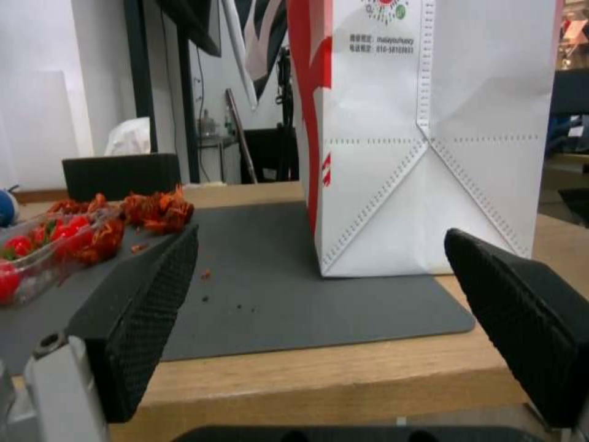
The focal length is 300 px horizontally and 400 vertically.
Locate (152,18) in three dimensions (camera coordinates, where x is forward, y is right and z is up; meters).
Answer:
(1.004, -0.485, 0.517)

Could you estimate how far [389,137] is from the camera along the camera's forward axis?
0.26 meters

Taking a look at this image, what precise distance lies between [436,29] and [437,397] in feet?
0.71

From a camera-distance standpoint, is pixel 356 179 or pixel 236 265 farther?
pixel 236 265

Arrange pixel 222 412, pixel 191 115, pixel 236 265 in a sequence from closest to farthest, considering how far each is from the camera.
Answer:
pixel 222 412
pixel 236 265
pixel 191 115

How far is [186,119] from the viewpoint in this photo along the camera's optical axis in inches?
52.36

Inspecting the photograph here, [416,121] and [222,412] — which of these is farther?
[416,121]

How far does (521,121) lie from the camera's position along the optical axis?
0.25 m

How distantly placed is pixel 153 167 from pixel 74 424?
0.73 metres

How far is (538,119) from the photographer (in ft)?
0.83

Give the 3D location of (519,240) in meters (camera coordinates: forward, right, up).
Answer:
(0.271, 0.206, -0.013)

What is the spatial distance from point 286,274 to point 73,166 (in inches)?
25.44

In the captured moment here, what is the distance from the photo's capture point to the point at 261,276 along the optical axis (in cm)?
30.3

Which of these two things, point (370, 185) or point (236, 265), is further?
point (236, 265)

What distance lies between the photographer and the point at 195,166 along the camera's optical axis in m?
1.46

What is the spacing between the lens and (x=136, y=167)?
0.71 meters

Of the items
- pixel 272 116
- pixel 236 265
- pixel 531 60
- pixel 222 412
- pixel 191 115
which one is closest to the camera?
pixel 222 412

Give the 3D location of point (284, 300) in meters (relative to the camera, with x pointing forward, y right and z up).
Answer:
(0.259, -0.009, -0.052)

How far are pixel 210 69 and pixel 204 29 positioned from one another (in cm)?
164.0

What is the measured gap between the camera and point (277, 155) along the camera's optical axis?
109.07 inches

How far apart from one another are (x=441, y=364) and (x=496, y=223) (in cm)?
14.6

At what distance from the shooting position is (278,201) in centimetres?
62.1

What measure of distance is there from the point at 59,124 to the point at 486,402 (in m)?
0.94
